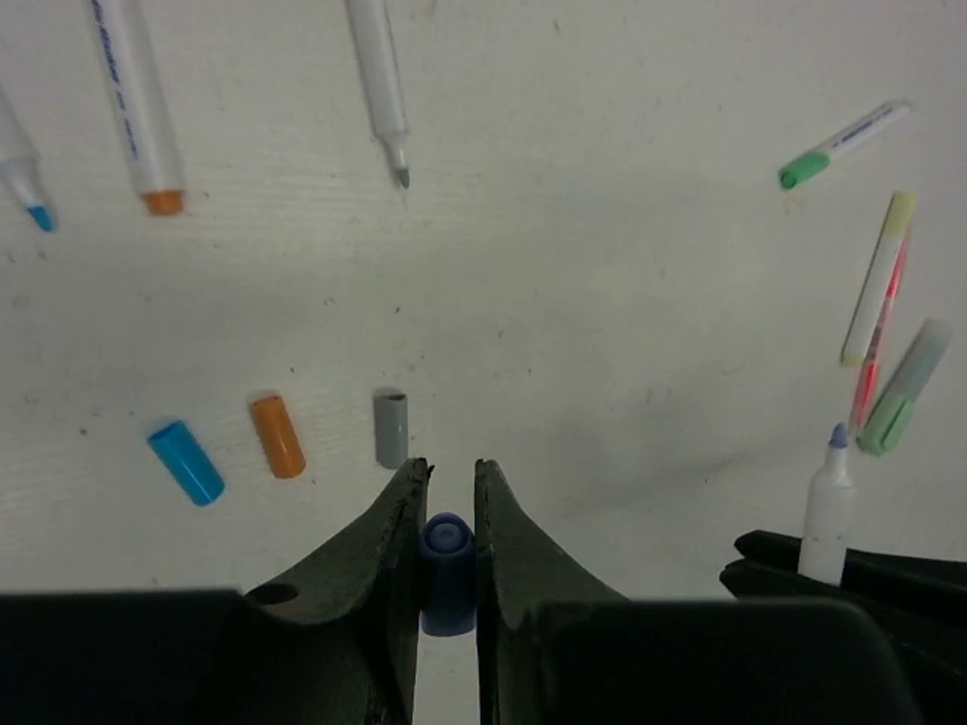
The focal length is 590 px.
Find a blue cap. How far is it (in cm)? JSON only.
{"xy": [176, 446], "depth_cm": 20.5}
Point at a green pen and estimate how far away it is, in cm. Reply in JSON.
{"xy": [892, 416], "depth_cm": 42.3}
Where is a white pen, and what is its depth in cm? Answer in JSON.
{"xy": [384, 83], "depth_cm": 21.8}
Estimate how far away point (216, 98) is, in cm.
19.8
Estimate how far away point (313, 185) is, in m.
0.219
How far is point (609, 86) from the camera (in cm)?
27.4
